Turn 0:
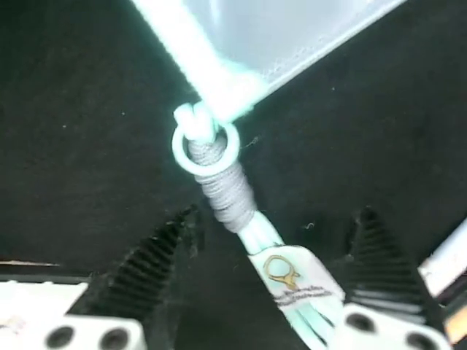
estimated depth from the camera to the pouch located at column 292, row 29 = 106 mm
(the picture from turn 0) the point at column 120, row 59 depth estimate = 110 mm
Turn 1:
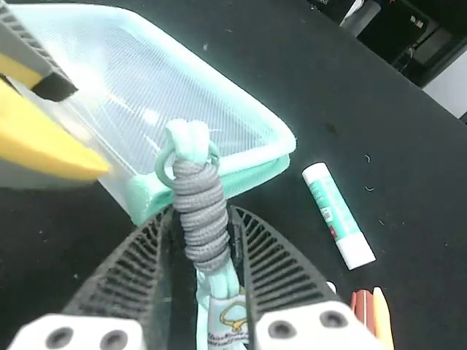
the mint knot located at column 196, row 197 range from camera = 95 mm
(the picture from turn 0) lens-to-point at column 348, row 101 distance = 117 mm
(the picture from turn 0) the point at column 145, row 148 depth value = 122 mm
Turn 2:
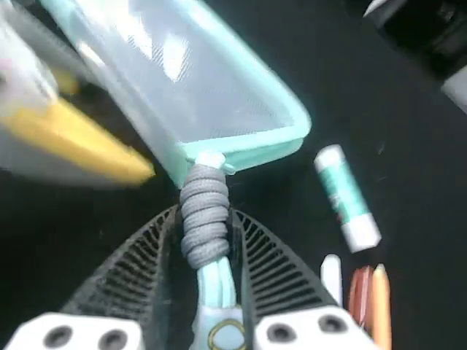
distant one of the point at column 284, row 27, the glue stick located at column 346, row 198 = The point at column 284, row 27
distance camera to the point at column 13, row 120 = 89 mm
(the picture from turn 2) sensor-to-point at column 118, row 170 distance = 118 mm
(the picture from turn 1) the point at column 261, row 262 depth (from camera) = 92 mm
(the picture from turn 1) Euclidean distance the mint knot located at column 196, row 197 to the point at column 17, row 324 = 130 mm
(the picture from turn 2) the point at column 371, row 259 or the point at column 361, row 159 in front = The point at column 371, row 259
